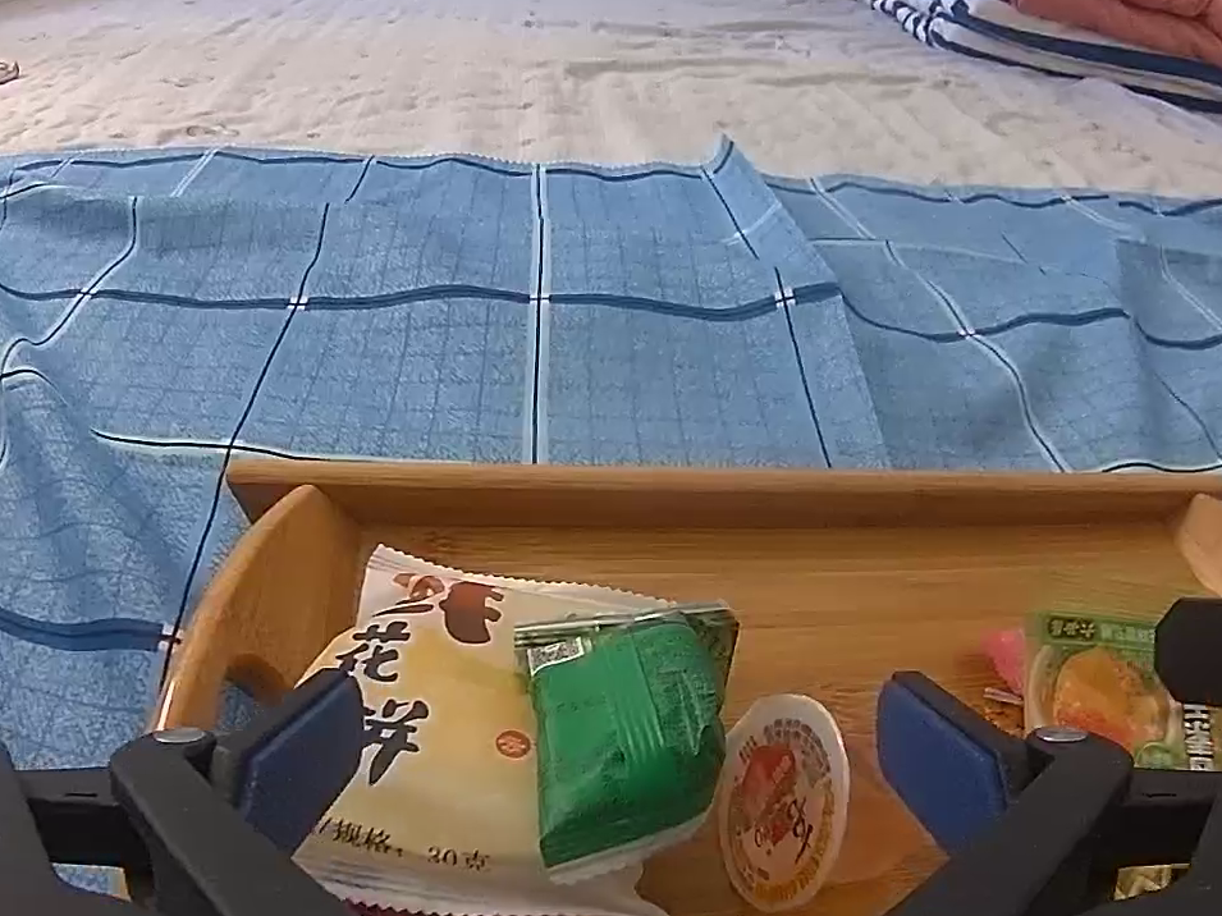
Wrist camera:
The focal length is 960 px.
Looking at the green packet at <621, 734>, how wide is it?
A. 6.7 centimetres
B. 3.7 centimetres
B.

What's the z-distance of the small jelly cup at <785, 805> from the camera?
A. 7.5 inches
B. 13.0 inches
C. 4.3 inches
A.

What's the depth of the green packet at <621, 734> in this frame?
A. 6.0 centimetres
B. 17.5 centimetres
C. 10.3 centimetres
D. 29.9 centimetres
B.

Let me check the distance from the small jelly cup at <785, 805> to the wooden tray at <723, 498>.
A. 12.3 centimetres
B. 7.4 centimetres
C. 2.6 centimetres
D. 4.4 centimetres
A.

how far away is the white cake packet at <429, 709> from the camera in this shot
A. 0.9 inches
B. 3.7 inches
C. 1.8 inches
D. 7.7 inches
D.

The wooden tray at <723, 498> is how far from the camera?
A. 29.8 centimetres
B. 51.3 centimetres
A.

